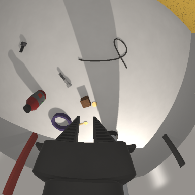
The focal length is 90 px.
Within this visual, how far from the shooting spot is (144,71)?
34.7cm

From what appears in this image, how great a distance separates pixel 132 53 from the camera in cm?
31.6

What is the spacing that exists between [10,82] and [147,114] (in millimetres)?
733

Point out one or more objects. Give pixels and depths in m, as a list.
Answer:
- bolt (65, 80): 0.325 m
- key (85, 123): 0.428 m
- coin (94, 103): 0.388 m
- cube (85, 101): 0.347 m
- bottle (34, 101): 0.272 m

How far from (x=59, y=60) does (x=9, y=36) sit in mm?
315

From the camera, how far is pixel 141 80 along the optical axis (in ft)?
1.194

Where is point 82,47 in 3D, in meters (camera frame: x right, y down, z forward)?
(-0.048, -0.177, 0.294)

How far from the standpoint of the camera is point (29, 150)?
44.98 inches

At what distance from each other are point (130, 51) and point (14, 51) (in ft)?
1.628

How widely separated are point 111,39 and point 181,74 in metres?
0.449

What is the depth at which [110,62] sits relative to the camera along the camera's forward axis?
324 millimetres

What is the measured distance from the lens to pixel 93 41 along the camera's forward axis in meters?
0.288

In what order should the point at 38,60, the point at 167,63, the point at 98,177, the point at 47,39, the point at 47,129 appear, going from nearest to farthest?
the point at 98,177, the point at 47,39, the point at 38,60, the point at 167,63, the point at 47,129

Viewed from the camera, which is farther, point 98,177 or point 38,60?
point 38,60

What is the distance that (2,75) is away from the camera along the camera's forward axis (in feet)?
0.926

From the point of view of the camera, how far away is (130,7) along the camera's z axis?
9.00 inches

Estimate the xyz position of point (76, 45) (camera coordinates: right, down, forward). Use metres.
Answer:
(-0.073, -0.185, 0.288)
